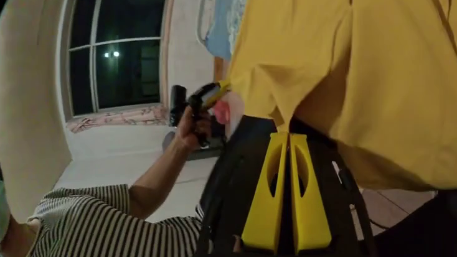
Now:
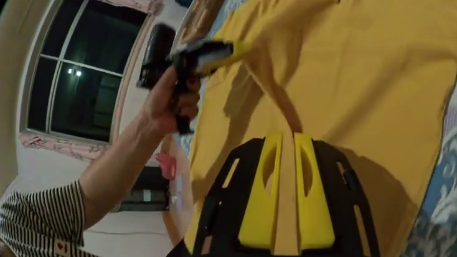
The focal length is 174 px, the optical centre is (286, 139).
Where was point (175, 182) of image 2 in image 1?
[230, 125]
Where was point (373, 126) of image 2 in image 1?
out of view
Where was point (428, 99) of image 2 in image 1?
out of view
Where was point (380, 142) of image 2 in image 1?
out of view
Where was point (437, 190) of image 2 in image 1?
out of view
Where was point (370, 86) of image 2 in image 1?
out of view
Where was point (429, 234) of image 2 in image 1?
out of view
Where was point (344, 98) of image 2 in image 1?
out of view
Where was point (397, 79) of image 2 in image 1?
out of view
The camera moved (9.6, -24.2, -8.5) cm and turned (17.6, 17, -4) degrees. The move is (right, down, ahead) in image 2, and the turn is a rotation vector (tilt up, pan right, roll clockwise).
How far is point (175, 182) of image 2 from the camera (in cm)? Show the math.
Same point in image 1: (230, 125)
Lens distortion: too large to triangulate
Depth by eye ≈ 285.7 cm
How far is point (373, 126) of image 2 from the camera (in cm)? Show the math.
Same point in image 1: out of view, so can't triangulate
Depth by eye ≈ 24.5 cm
